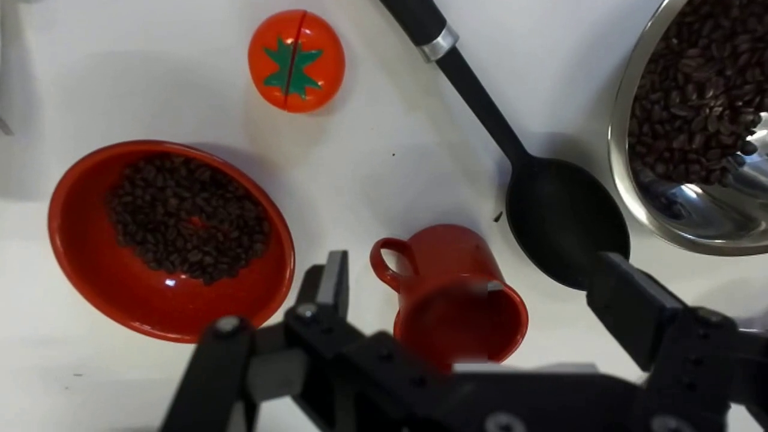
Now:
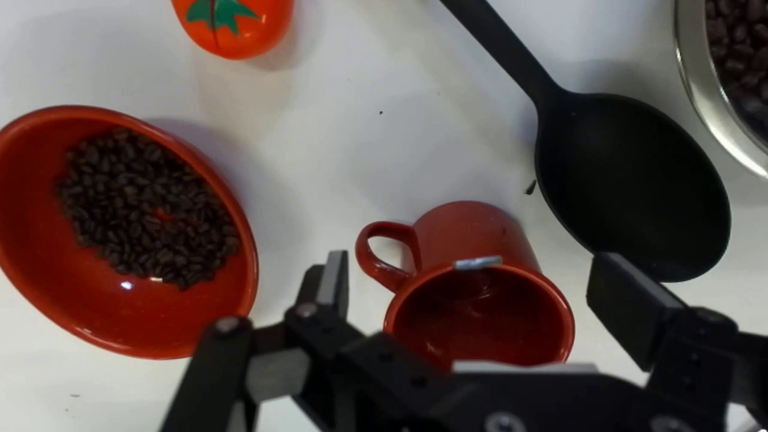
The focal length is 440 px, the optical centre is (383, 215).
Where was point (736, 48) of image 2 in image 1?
[642, 139]
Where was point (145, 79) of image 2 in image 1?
[200, 111]
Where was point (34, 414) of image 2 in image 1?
[31, 392]
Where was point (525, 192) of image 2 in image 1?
[494, 220]
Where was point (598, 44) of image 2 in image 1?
[555, 121]
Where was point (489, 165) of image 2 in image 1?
[470, 199]
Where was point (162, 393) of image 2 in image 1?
[165, 372]
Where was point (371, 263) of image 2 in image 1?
[383, 271]
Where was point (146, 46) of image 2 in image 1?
[205, 86]
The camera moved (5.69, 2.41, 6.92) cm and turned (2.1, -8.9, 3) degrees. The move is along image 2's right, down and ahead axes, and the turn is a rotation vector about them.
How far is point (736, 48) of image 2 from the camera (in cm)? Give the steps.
In image 1: (642, 139)
Lens distortion: small
With the camera's turn undone = (642, 139) rotated by (-2.1, 8.9, -3) degrees = (737, 131)
Shift in y = 131 - 48 = 83 px
Pixels from centre = 131 - 215 = -84 px
Depth = (focal length · move down - pixels from centre · move ahead) / shift = (440 · 2.41 - (-84) · 6.92) / 83 = (1060.4 - (-581.28)) / 83 = 1641.68 / 83 = 19.8 cm
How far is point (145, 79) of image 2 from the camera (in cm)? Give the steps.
In image 1: (200, 111)
Lens distortion: small
With the camera's turn undone = (200, 111) rotated by (-2.1, 8.9, -3) degrees = (272, 140)
Shift in x = 272 - 145 = 127 px
Pixels from centre = 272 - 383 = -111 px
Depth = (focal length · move right - pixels from centre · move ahead) / shift = (440 · 5.69 - (-111) · 6.92) / 127 = (2503.6 - (-768.12)) / 127 = 3271.72 / 127 = 25.8 cm
